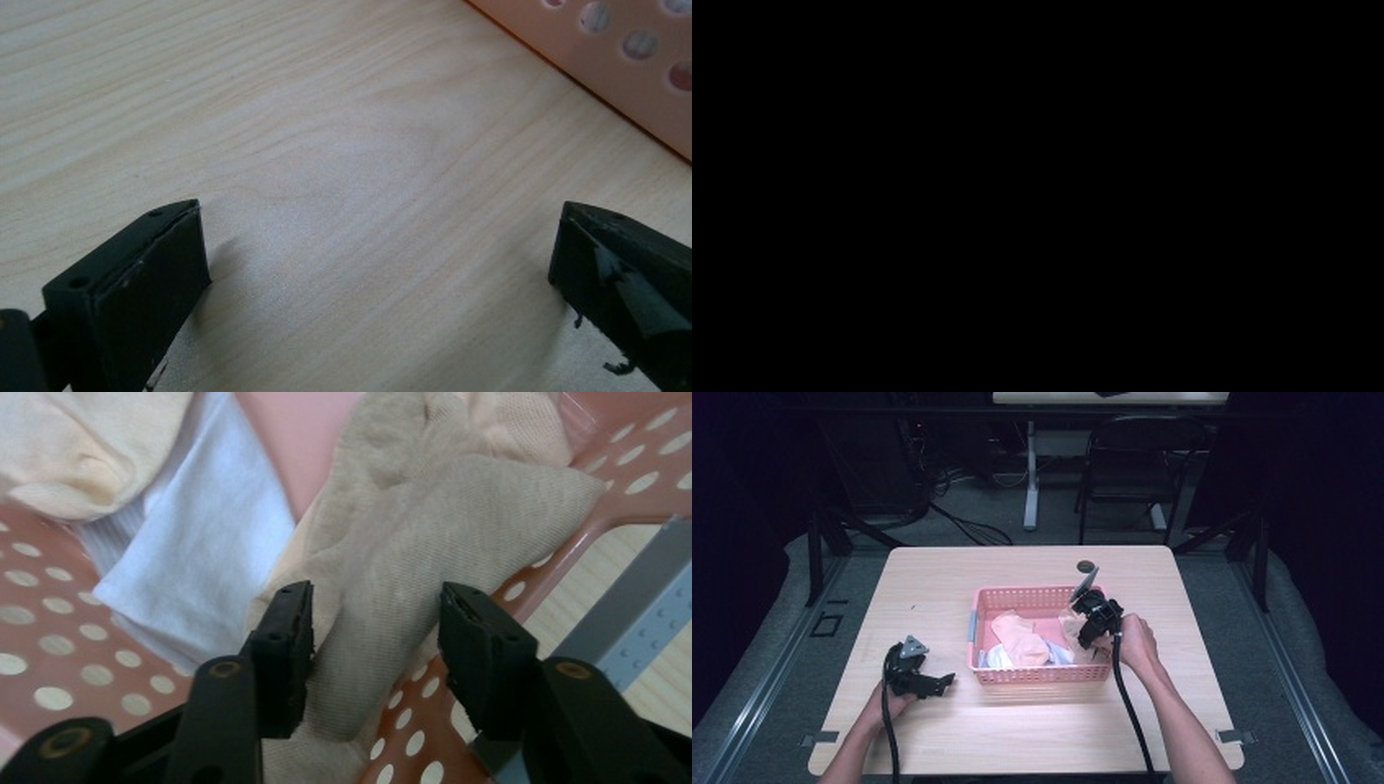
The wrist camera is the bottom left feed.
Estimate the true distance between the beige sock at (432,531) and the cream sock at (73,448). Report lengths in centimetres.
13.3 centimetres

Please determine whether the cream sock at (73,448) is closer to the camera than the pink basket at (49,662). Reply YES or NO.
NO

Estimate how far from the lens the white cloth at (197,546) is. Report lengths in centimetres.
13.1 centimetres

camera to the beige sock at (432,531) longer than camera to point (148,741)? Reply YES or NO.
YES

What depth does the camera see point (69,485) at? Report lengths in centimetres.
13.1 centimetres

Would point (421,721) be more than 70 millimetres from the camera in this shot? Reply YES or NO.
YES

